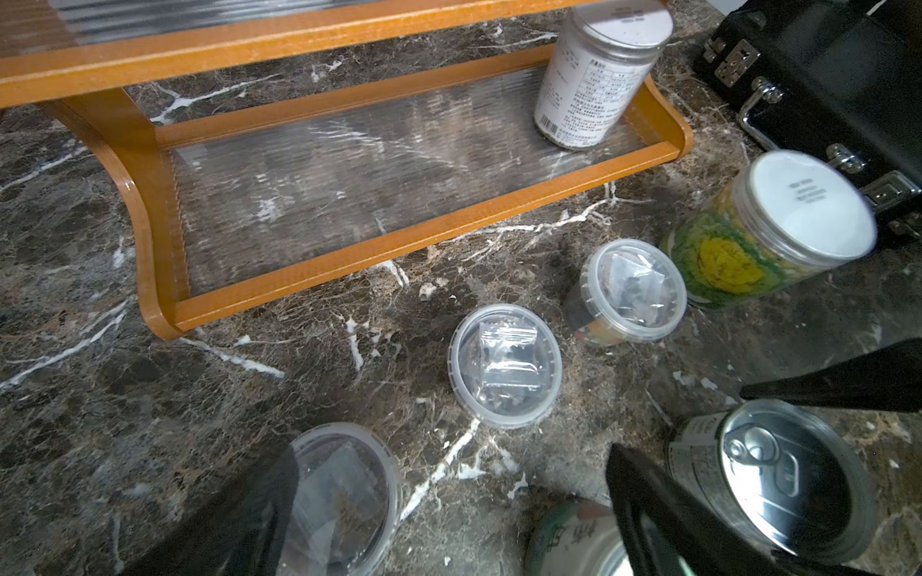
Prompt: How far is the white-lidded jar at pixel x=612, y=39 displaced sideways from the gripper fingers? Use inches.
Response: 4.7 inches right or so.

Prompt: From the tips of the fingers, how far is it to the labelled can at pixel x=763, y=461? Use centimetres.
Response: I estimate 20.1 centimetres.

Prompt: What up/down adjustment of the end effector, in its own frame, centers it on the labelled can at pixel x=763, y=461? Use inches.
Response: It's 3.1 inches down.

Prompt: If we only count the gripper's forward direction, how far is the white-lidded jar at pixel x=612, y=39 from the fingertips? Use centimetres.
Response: It's 22.6 centimetres.

